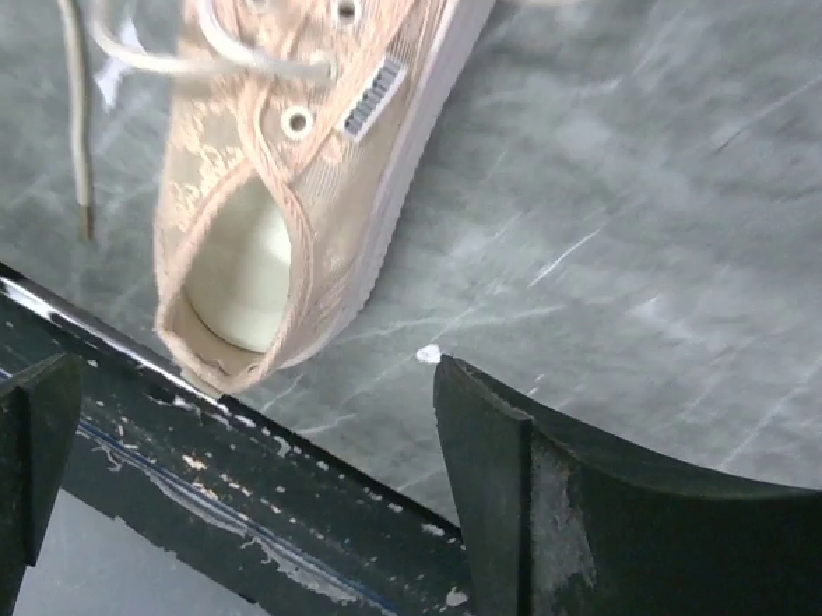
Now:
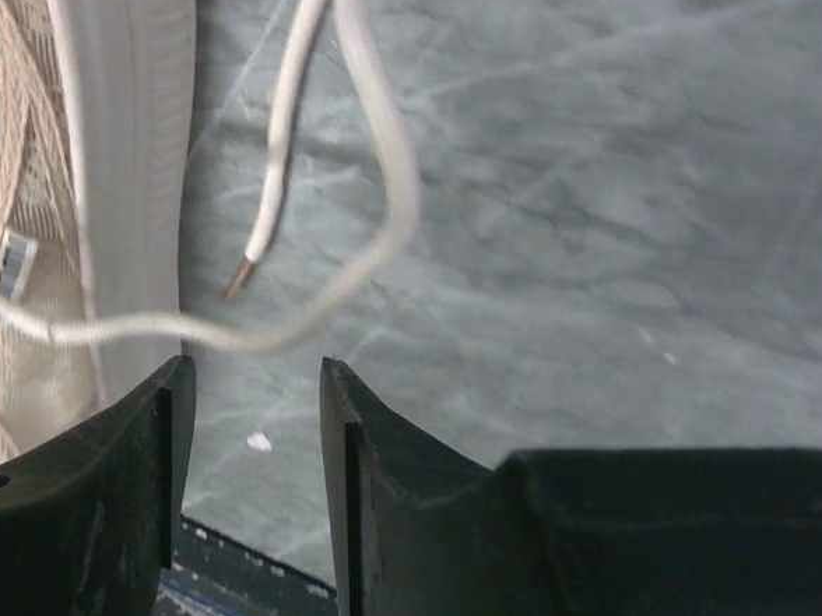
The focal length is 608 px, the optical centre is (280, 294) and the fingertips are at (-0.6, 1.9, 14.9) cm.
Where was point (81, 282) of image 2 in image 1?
[400, 133]
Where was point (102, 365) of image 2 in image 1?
[374, 221]
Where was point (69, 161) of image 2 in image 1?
[443, 8]
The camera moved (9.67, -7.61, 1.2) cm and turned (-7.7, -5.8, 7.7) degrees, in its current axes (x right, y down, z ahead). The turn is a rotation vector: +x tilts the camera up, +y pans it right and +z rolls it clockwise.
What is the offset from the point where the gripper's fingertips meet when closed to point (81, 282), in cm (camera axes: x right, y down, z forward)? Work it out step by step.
Match in image 1: (400, 133)
Lens distortion: small
Without the rotation = (400, 133) rotated by (7.7, 5.8, -7.7) degrees = (443, 16)
Parallax in x = 443 − 81 = 362 px
Pixels from centre = 443 − 280 = 163 px
Depth = (focal length × move right − pixels from centre × move ahead) ÷ parallax = (608 × 9.67 − 163 × 1.2) ÷ 362 = (5879.36 − 195.6) ÷ 362 = 5683.76 ÷ 362 = 15.7 cm
Right of the camera = (x − centre x) × depth ÷ focal length = (81 − 280) × 15.7 ÷ 608 = -5.1 cm
Down from the camera = (y − centre y) × depth ÷ focal length = (282 − 294) × 15.7 ÷ 608 = -0.3 cm
Offset = (right, down, depth) − fingertips = (-5.1, -0.3, 15.7) − (-0.6, 1.9, 14.9) = (-4.5, -2.2, 0.8) cm
Would the fingertips close on that exact spot? no
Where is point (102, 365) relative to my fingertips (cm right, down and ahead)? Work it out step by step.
Match in image 1: (374, 221)
Lens distortion: small
Without the rotation = (374, 221) rotated by (7.7, 5.8, -7.7) degrees = (425, 117)
Parallax in x = 425 − 102 = 323 px
Pixels from centre = 425 − 280 = 145 px
Depth = (focal length × move right − pixels from centre × move ahead) ÷ parallax = (608 × 9.67 − 145 × 1.2) ÷ 323 = (5879.36 − 174) ÷ 323 = 5705.36 ÷ 323 = 17.7 cm
Right of the camera = (x − centre x) × depth ÷ focal length = (102 − 280) × 17.7 ÷ 608 = -5.2 cm
Down from the camera = (y − centre y) × depth ÷ focal length = (365 − 294) × 17.7 ÷ 608 = 2.1 cm
Offset = (right, down, depth) − fingertips = (-5.2, 2.1, 17.7) − (-0.6, 1.9, 14.9) = (-4.6, 0.2, 2.8) cm
Would the fingertips close on that exact spot? no
